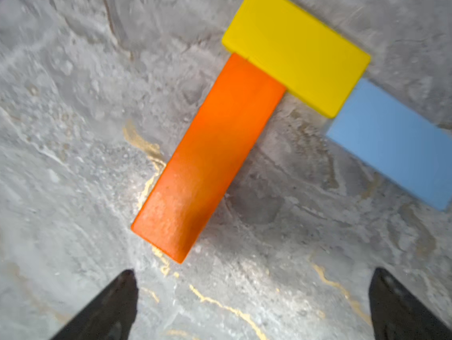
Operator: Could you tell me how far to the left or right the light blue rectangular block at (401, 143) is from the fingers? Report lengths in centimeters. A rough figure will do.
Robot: 6cm to the right or so.
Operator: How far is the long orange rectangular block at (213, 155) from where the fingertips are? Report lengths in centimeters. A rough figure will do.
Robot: My estimate: 5cm.
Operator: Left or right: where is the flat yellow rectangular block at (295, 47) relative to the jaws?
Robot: Hmm, right.
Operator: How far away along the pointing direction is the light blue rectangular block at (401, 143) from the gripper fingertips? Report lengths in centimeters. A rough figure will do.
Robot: Approximately 4cm.
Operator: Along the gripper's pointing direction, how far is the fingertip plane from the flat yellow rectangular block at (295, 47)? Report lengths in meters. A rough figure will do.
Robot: Approximately 0.06m.
